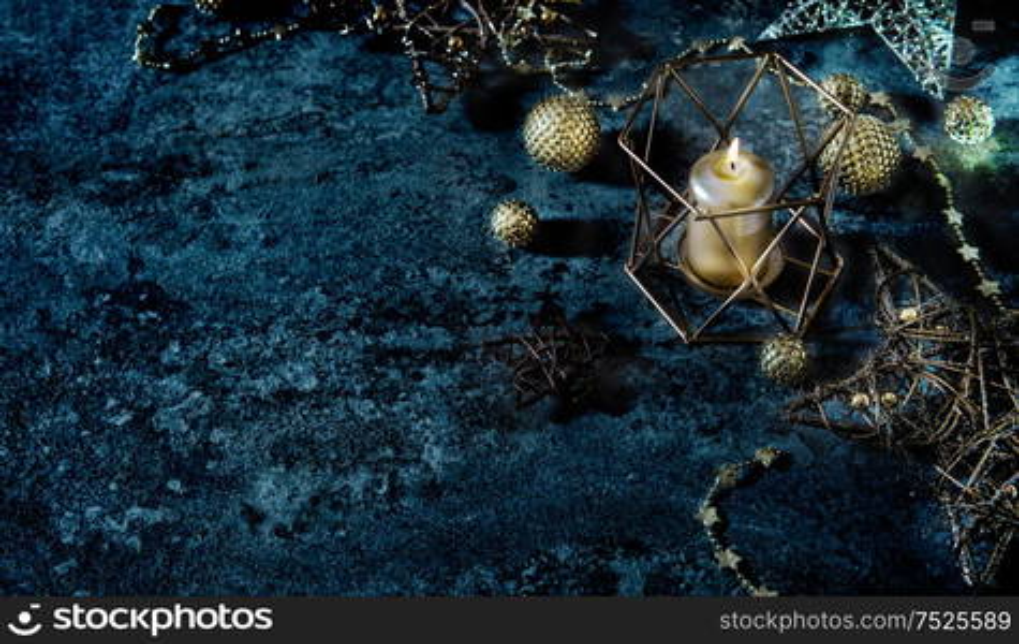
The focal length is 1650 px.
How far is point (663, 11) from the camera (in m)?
0.992
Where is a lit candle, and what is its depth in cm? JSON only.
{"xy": [741, 230], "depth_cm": 81.7}
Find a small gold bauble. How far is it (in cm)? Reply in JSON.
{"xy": [563, 132], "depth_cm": 87.5}
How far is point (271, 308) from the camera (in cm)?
87.7
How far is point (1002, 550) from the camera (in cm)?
77.0
